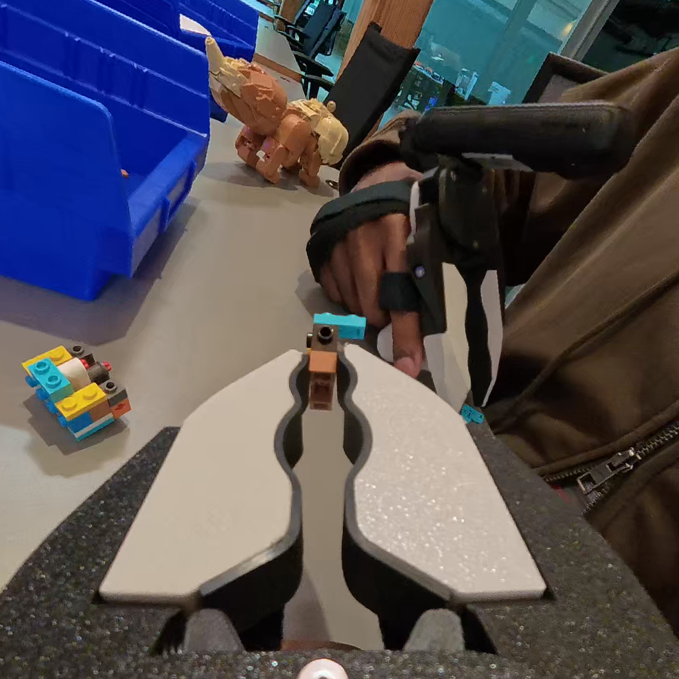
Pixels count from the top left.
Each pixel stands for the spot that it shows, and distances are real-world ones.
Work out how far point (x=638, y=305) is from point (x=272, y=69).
About 168.6 centimeters.
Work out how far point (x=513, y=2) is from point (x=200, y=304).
About 579.6 centimeters.
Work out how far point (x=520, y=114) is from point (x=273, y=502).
About 24.5 centimeters.
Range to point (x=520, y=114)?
About 24.6 centimeters.
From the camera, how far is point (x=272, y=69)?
About 164.4 centimeters.
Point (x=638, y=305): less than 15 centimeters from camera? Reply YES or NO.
NO.
